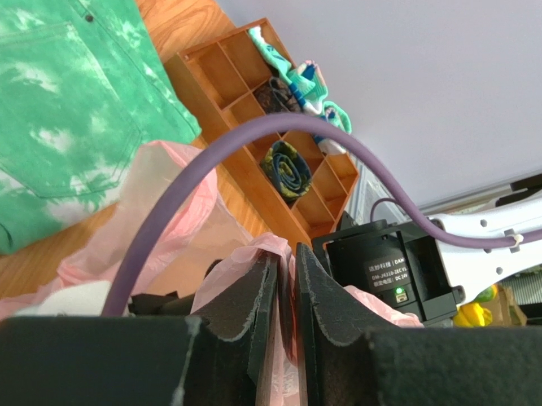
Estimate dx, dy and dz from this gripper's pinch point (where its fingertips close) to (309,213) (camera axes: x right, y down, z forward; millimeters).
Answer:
(59, -1, 477)

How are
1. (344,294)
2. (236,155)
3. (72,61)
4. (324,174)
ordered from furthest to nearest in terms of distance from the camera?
(324,174) → (236,155) → (72,61) → (344,294)

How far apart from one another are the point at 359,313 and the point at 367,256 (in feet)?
0.510

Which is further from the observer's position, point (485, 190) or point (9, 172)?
point (485, 190)

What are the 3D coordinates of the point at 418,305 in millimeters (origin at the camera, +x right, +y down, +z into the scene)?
(93, 65, 226)

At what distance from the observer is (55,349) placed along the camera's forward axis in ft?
0.107

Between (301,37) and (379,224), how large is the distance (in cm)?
58.9

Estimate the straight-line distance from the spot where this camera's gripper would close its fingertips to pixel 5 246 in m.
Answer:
0.256

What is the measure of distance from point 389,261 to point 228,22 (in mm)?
569

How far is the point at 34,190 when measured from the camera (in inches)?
12.37

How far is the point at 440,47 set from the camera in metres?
0.658

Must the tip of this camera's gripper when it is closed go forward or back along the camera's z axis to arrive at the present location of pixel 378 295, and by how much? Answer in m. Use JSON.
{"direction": "forward", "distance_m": 0.076}

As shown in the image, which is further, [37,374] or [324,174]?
[324,174]

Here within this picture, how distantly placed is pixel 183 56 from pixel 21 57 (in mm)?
179

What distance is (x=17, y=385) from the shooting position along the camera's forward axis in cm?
3.1

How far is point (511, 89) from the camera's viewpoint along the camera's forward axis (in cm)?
67.7

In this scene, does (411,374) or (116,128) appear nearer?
(411,374)

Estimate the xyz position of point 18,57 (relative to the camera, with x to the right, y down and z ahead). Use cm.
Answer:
(-22.7, -13.1, 33.9)

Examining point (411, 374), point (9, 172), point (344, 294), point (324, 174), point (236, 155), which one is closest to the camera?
point (411, 374)

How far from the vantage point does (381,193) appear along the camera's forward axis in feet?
2.978

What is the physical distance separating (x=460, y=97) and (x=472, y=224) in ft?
1.902

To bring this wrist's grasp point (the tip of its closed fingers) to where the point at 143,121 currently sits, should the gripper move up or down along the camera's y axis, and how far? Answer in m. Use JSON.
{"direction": "up", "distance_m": 0.111}

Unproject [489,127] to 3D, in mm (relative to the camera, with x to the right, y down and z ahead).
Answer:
(459, -160, 746)

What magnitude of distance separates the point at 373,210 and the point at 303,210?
0.271m

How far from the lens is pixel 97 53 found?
397 mm

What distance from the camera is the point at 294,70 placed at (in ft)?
2.069

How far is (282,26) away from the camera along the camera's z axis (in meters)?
0.714
